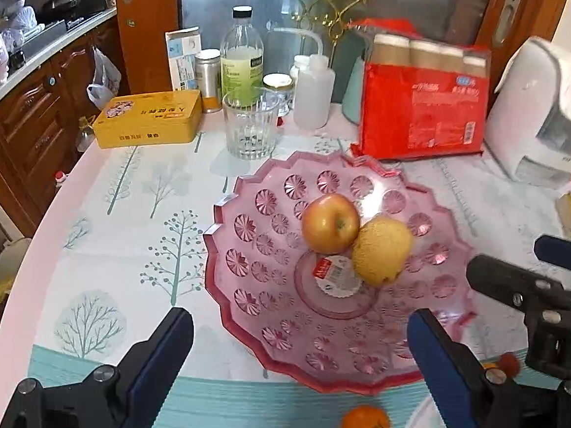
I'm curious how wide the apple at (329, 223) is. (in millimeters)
Looks like 63 millimeters.
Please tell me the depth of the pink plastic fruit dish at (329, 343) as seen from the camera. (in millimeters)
About 268 millimeters from the camera.
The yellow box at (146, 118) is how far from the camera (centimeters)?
Roughly 42.0 centimeters.
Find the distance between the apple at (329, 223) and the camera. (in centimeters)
That's 30.9 centimeters.
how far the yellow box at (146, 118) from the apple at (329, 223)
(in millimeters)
Somewhere around 343 millimeters.
